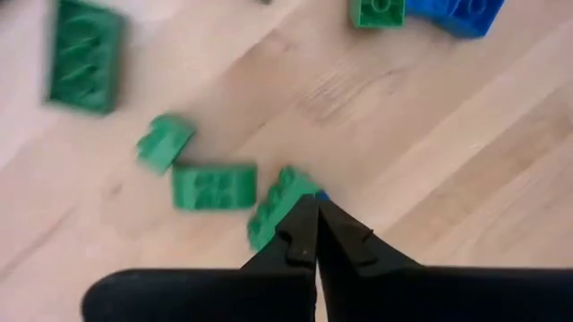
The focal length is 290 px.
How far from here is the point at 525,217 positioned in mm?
276

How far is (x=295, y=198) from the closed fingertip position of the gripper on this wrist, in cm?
9.0

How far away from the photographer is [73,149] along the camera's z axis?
0.647 ft

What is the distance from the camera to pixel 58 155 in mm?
196

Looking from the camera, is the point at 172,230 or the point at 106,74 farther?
the point at 172,230

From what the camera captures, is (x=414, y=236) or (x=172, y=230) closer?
(x=172, y=230)

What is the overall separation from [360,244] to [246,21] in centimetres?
17.3

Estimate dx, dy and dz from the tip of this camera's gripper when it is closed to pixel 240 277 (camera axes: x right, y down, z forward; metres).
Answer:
(-0.016, -0.005, -0.075)

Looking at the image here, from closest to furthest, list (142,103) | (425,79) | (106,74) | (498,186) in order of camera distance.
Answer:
(106,74) → (142,103) → (425,79) → (498,186)

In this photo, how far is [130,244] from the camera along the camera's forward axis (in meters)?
0.22

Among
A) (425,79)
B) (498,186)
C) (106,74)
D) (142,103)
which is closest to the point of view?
(106,74)

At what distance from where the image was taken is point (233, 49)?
7.68 inches

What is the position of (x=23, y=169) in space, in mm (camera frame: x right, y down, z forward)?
(-181, 4, 196)

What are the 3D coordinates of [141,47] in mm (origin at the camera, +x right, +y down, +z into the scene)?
(-96, -75, 186)

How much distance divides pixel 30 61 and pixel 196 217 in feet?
0.48

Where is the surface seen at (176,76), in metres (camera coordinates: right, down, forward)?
(-0.075, -0.059, 0.194)

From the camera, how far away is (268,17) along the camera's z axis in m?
0.19

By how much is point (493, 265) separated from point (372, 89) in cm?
22.3

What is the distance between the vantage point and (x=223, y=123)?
0.21 meters

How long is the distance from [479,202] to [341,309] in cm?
24.8

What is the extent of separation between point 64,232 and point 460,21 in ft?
1.05

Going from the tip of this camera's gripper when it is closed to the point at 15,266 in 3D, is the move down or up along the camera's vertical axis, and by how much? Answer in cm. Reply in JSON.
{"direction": "down", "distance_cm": 5.8}

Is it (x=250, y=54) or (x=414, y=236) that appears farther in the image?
(x=414, y=236)

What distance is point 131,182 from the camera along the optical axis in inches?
8.24

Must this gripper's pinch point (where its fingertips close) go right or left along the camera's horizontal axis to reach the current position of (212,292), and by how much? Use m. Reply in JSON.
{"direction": "left", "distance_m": 0.019}

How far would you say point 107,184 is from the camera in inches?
8.15

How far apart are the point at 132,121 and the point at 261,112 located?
0.291 feet
